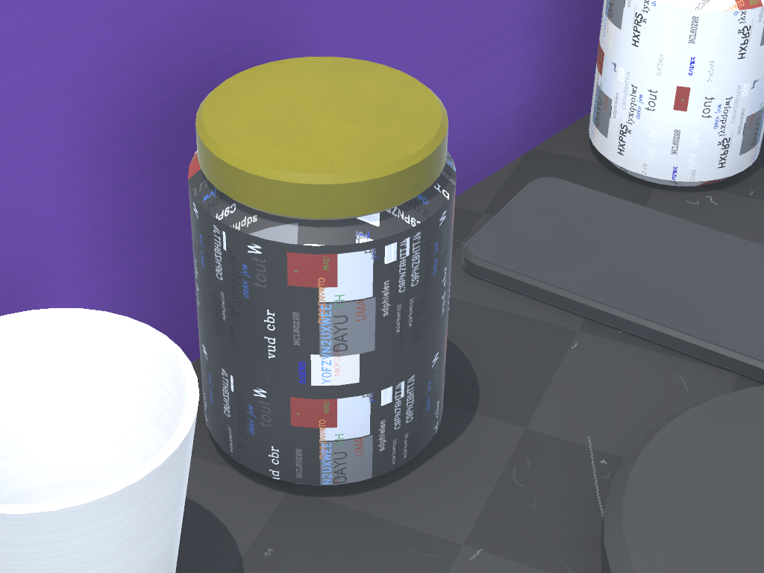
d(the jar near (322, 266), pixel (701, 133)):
0.244 metres
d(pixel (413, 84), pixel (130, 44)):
0.085 metres
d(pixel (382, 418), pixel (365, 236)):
0.069 metres
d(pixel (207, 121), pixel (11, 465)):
0.115 metres
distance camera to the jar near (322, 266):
0.409 metres
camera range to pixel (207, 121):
0.419 metres
